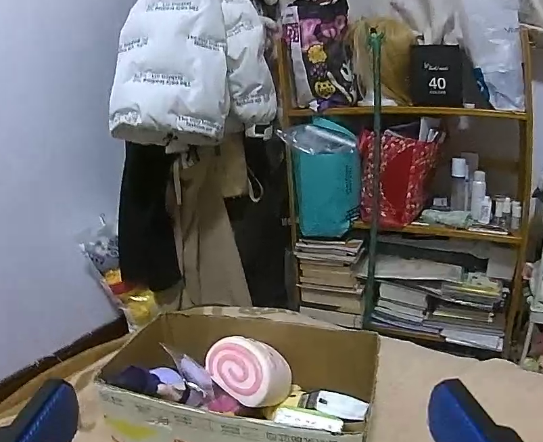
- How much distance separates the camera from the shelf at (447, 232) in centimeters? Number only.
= 106.2
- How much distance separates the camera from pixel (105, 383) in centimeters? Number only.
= 32.7
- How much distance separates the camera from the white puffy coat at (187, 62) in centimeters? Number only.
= 93.3
